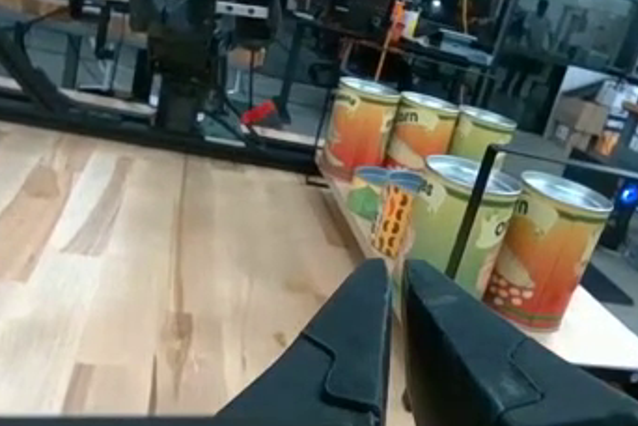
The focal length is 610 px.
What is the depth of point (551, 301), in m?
0.429
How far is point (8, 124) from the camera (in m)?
0.581
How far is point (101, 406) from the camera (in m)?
0.297
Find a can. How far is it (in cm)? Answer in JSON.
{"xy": [562, 212], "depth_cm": 40.6}
